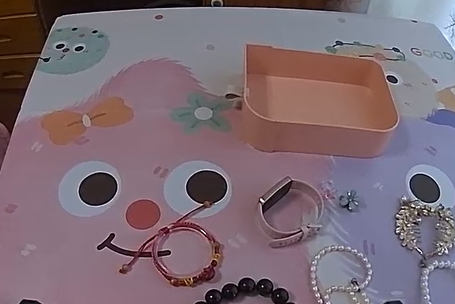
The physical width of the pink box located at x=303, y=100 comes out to 19 centimetres.
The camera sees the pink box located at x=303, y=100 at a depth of 50 centimetres.
